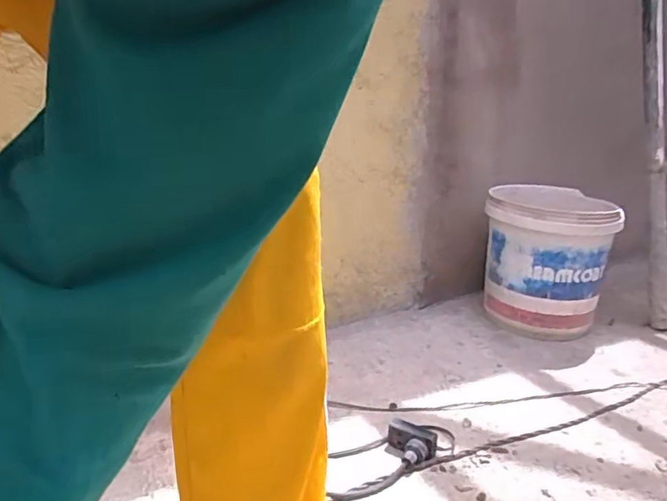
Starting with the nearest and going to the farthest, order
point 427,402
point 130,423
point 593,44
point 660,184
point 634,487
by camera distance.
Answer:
point 130,423 < point 634,487 < point 427,402 < point 660,184 < point 593,44

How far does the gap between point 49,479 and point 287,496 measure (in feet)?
0.987

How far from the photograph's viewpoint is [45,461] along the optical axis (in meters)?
0.221

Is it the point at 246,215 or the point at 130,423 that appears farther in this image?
the point at 130,423

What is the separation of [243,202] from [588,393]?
1.079m

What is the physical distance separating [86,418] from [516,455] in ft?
2.661

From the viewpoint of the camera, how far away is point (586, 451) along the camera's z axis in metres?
0.912

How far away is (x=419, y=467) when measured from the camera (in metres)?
0.852

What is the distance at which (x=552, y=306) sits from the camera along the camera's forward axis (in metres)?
1.266

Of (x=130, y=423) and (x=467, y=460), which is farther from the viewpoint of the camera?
(x=467, y=460)

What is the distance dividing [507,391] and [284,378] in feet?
2.494

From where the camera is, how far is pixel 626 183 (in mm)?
1508

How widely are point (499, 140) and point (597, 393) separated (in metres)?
0.662

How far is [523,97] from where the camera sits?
140.5 cm

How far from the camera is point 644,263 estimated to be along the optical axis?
1.437 m

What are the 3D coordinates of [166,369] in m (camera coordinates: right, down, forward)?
(-0.075, 0.053, 0.247)

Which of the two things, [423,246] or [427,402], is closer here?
[427,402]

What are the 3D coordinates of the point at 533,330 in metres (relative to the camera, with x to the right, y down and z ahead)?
(0.466, 0.186, 1.279)

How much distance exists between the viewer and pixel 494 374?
3.796 ft

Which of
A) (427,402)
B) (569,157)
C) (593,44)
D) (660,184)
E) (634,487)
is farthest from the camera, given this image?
(569,157)

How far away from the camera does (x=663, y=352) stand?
125.4 centimetres

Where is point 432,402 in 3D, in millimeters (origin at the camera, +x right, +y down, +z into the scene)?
(186, 286, 1033)

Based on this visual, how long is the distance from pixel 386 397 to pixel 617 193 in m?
0.940
